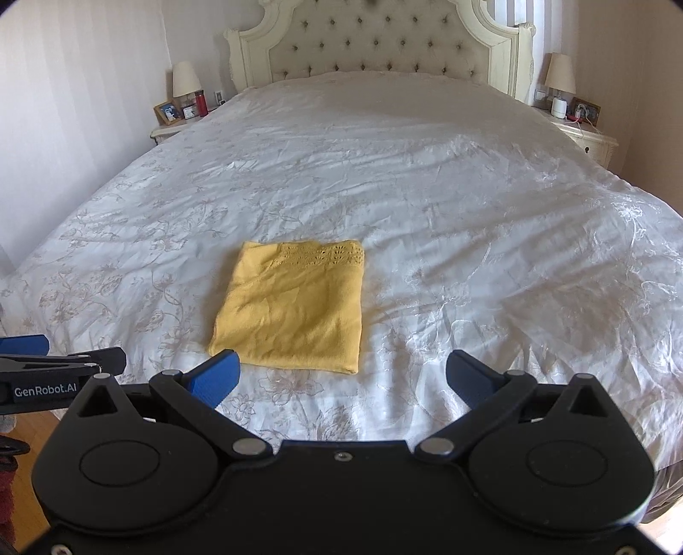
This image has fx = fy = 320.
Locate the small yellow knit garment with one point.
(295, 305)
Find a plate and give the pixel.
not in view
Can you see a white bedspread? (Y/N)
Y
